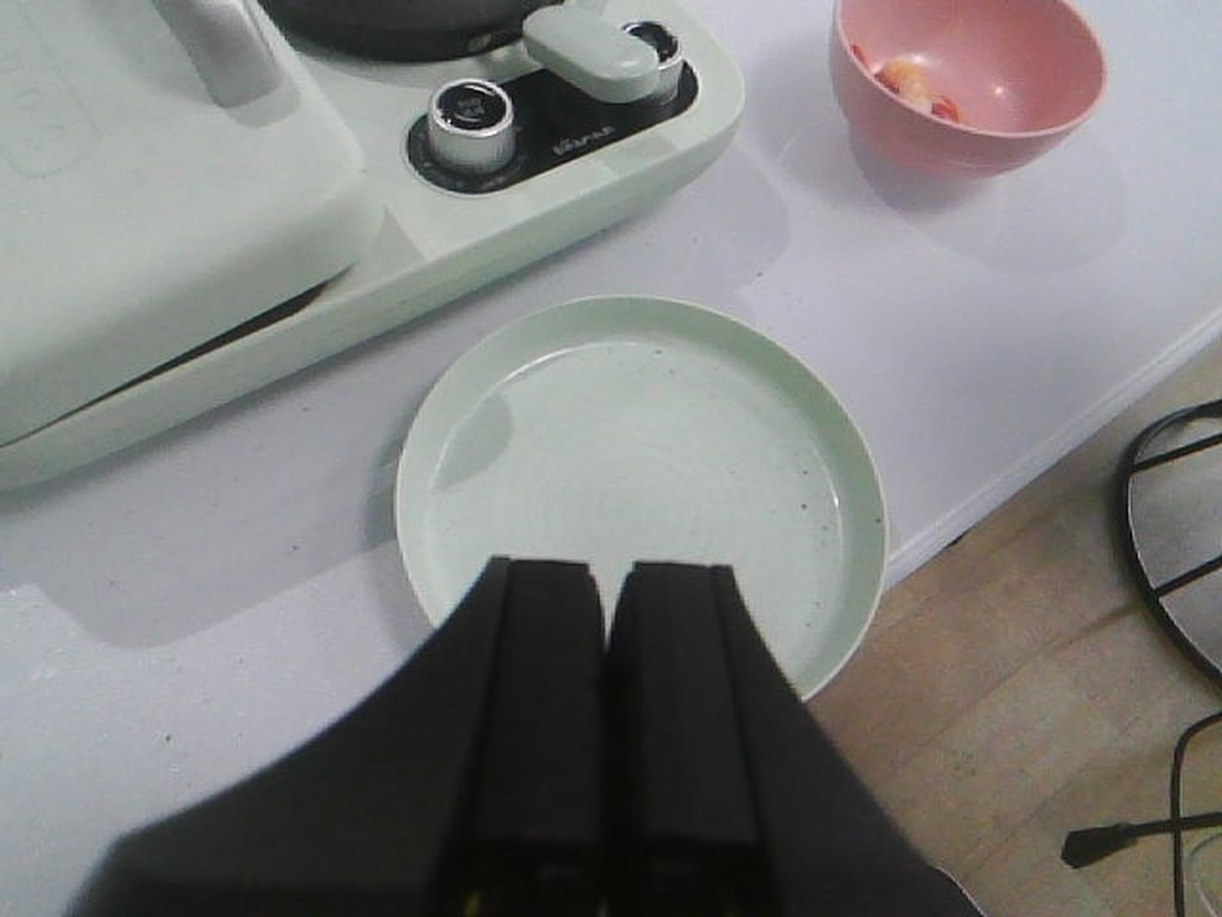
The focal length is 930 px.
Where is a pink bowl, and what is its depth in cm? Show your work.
Pixel: (1020, 65)
Opposite edges: (835, 87), (1102, 87)
Apparent size = 1102 − 835 = 267 px
Physical size ≈ 12.9 cm
Depth = focal length × physical size / apparent size = 930 × 12.9 / 267 = 44.9 cm
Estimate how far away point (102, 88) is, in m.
0.30
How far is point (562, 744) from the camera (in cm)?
8.1
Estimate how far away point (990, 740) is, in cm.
115.6
